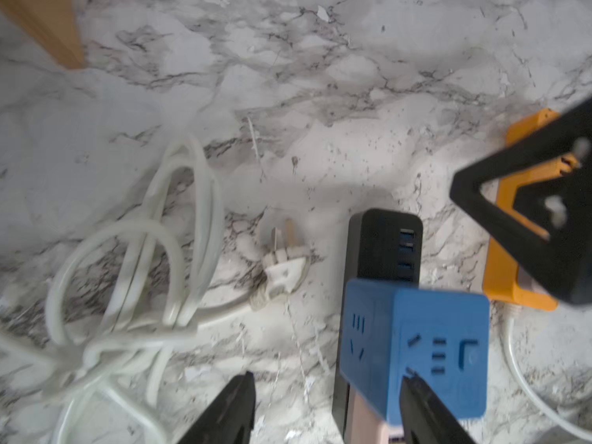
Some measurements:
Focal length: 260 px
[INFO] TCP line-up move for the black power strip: Right: 40 mm, up: 0 mm.
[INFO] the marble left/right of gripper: Right.
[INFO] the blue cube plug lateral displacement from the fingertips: Right: 41 mm.
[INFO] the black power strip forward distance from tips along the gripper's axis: 97 mm.
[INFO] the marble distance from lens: 227 mm.
